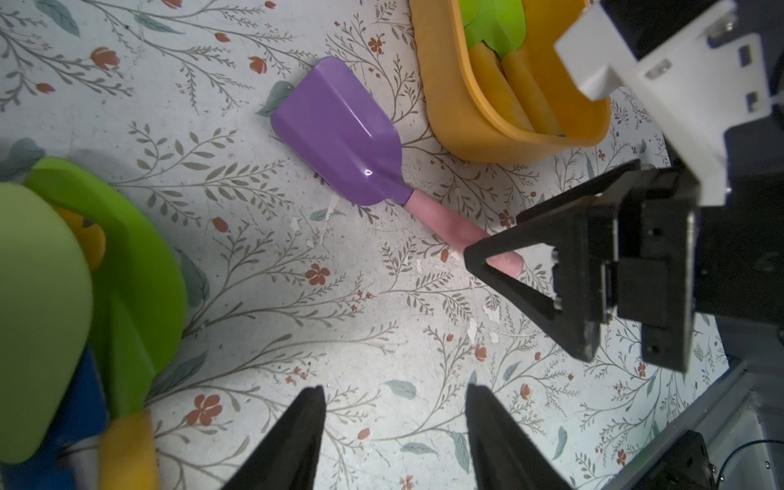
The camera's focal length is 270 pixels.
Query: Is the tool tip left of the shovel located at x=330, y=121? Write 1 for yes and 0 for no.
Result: 0
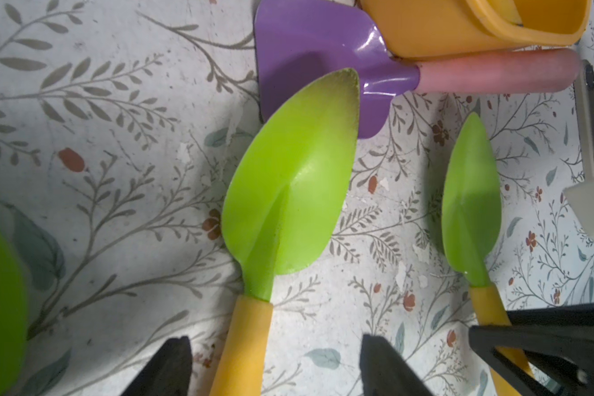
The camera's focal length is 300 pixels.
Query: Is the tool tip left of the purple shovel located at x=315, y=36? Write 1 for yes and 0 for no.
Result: 1
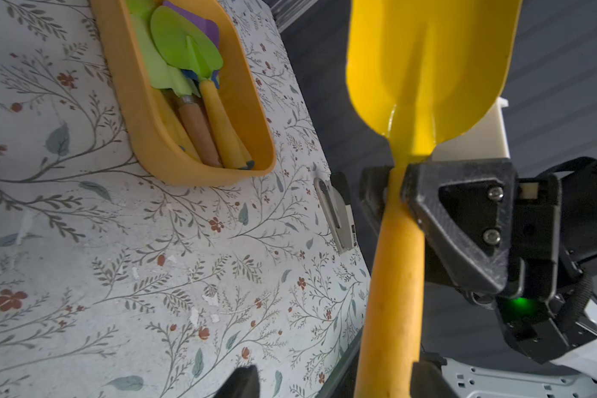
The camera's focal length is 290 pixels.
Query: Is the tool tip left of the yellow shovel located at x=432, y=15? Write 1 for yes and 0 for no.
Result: 1
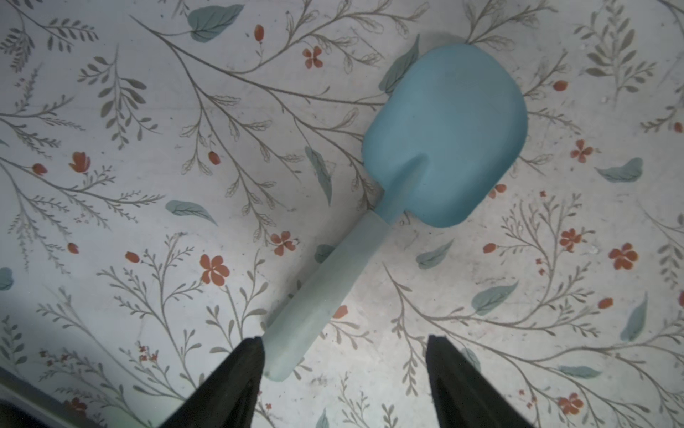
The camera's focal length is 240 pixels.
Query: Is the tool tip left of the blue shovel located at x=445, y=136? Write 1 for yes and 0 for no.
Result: 1
